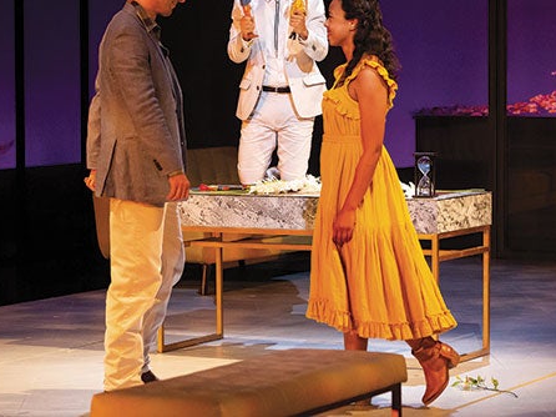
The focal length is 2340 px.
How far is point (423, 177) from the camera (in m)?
10.114
